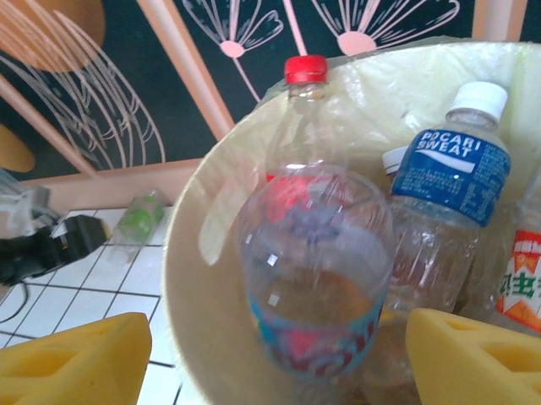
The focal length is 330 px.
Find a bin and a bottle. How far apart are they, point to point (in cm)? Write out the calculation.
Bin: at (401, 90), depth ≈ 26.4 cm
Bottle: at (455, 166), depth ≈ 19.6 cm
Offset across the image ≈ 6.9 cm
Depth offset = 26.4 - 19.6 = 6.8 cm
Total distance = sqrt(offset across the image^2 + depth offset^2) = sqrt(6.9^2 + 6.8^2) = 9.7 cm
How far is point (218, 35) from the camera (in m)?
0.40
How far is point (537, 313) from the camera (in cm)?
14.4
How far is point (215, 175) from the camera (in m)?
0.24
